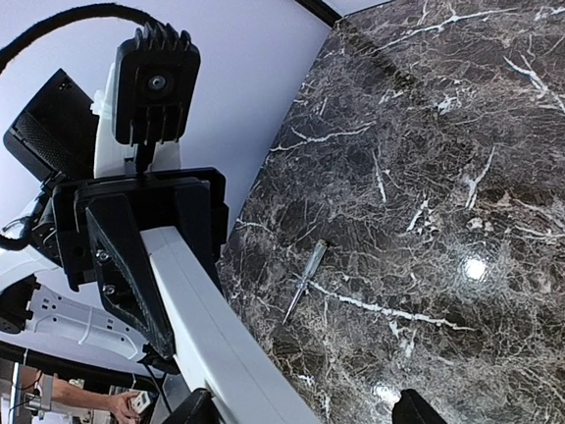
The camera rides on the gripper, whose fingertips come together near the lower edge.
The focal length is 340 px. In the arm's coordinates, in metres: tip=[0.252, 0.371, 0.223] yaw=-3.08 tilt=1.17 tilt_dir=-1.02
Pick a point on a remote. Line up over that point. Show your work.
Remote: at (211, 334)
Where the gripper would land: (305, 407)
Gap right in the picture ≈ -0.015 m
Gap up in the picture ≈ 0.022 m
Picture right, in the arm's axes = (cos(yaw), sin(yaw)) = (cos(-3.08), sin(-3.08)) = (-0.998, -0.062)
Picture up, in the arm's axes = (-sin(yaw), cos(yaw)) = (0.062, -0.998)
Move = gap right × picture right + gap up × picture up = -0.015 × (-0.998, -0.062) + 0.022 × (0.062, -0.998) = (0.016, -0.021) m
Target = tip + move = (0.252, 0.371) + (0.016, -0.021) = (0.268, 0.350) m
Distance to move = √(0.016² + (-0.021)²) = 0.026 m
Already lined up (within 0.02 m)? 0.026 ≥ 0.02, so no
